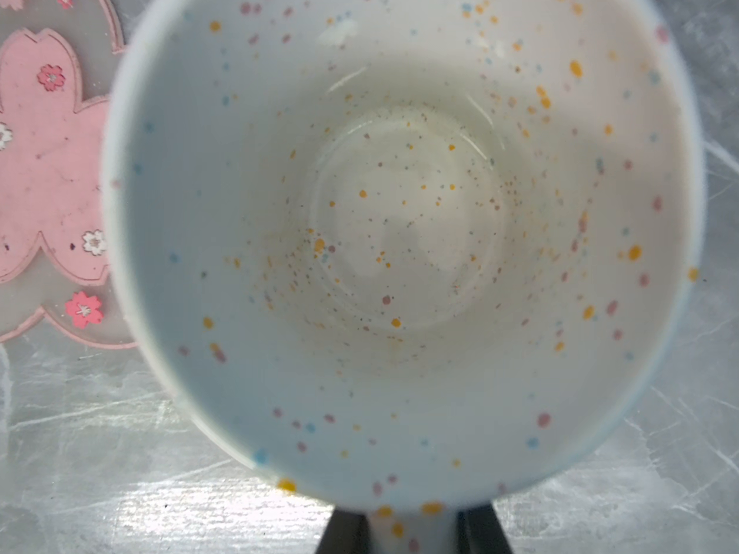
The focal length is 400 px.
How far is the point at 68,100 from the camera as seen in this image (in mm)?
176

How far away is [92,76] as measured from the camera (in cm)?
17.5

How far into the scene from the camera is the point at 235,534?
189mm

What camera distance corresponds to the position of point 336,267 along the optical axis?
0.152m

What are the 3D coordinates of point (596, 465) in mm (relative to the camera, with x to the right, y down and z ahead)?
(99, 77, 168)

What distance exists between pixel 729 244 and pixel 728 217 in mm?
11

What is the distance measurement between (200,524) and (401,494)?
162 mm

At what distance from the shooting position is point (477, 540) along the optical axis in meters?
0.062

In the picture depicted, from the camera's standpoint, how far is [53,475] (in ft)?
0.640

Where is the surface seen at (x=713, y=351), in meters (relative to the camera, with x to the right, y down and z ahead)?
(0.149, 0.030, 0.157)

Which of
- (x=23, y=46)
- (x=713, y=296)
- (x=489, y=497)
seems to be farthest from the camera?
(x=23, y=46)

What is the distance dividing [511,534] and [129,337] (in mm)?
183

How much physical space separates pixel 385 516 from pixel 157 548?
17.1 cm

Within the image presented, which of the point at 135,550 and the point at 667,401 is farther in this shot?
the point at 135,550

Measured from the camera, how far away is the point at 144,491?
191 mm

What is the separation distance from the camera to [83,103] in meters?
0.176

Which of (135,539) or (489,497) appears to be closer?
(489,497)

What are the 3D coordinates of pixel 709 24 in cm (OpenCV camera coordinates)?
(14.3, -9.9, 14.4)

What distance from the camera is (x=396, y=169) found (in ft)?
0.478

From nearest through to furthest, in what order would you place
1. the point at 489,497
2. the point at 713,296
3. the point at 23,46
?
1. the point at 489,497
2. the point at 713,296
3. the point at 23,46

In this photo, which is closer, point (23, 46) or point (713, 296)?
point (713, 296)

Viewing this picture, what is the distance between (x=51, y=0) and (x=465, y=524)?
23.3 cm

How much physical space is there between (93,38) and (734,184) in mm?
276
